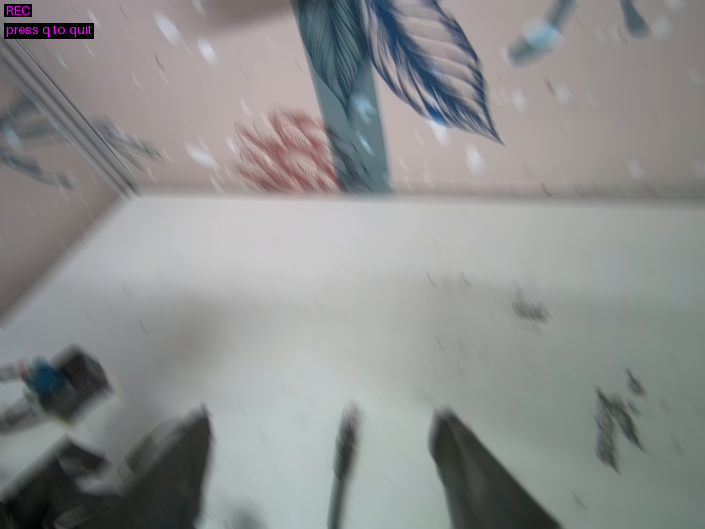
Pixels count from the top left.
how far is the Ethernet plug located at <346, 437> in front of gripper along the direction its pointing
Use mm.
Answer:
97mm
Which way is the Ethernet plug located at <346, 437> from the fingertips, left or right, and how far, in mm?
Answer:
Right by 20mm
